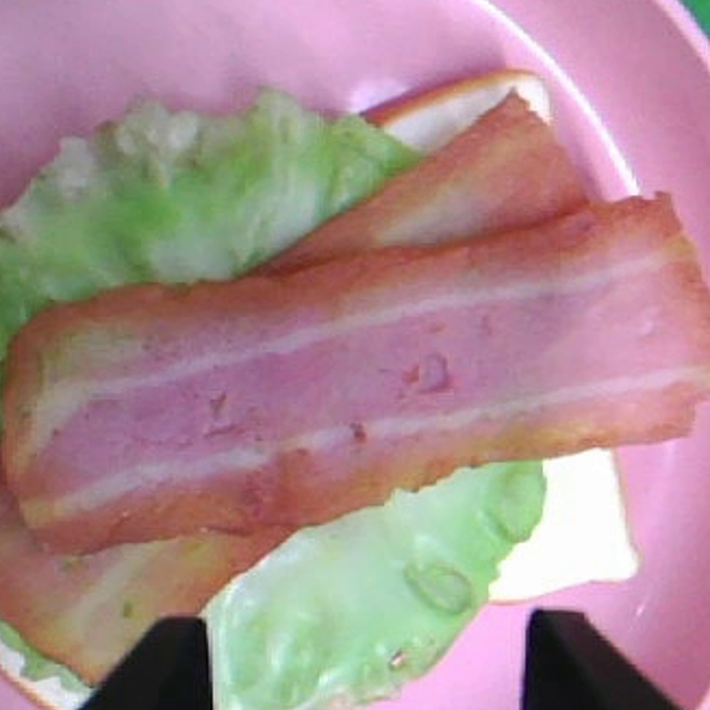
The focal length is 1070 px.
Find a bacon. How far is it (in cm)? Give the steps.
Pixel: (252, 402)
Opposite edges: (339, 256), (382, 500)
Size in pixels = sqrt((382 - 339)^2 + (500 - 256)^2) = 248 px
True size: about 4.5 cm
Distance = focal length * true size / size in pixels = 1070 * 4.5 / 248 = 19.4 cm
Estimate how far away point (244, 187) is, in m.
0.182
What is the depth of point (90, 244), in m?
0.173
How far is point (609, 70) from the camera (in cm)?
21.4
